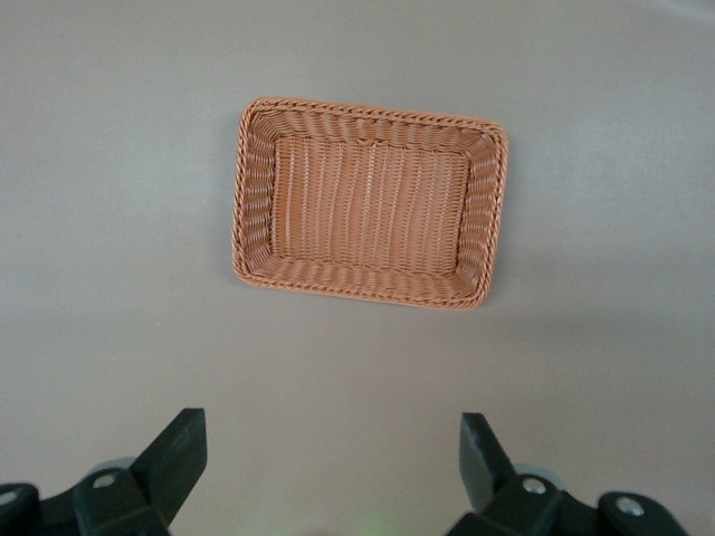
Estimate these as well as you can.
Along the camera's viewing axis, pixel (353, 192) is 24.3in out.
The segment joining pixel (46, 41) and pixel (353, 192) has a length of 19.0in.
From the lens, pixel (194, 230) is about 25.1in away.
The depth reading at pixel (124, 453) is 27.3in.
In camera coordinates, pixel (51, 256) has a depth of 25.7in.
